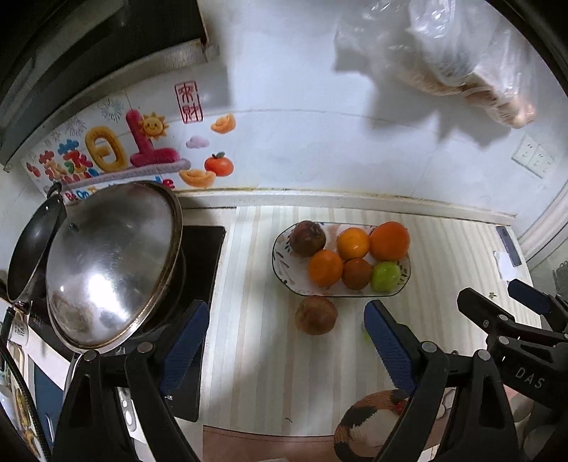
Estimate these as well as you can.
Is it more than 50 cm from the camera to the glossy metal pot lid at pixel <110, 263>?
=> no
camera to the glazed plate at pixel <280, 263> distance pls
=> 40 cm
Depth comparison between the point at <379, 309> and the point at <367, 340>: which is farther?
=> the point at <367, 340>
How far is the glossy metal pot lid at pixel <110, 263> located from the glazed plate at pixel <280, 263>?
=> 29 cm
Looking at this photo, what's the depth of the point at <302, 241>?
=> 38 cm
